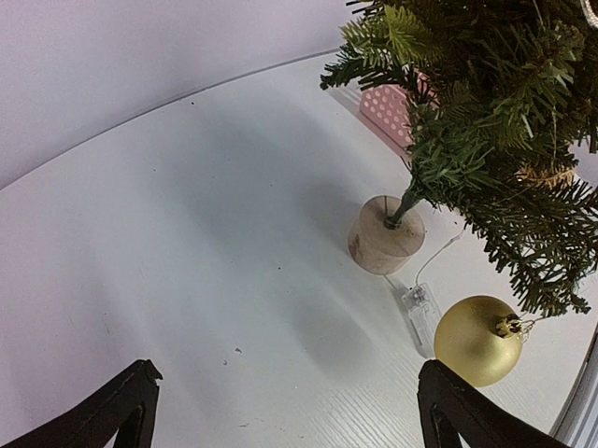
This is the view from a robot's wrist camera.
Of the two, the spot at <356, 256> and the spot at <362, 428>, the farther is the spot at <356, 256>.
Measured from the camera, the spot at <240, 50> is 0.491 m away.
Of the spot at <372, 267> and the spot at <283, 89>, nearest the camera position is the spot at <372, 267>.
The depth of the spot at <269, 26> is 0.484 m.
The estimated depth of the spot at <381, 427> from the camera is 0.251 m.
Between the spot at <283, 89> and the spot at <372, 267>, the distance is 0.332 m.
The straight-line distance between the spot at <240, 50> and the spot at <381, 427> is 0.570 m.
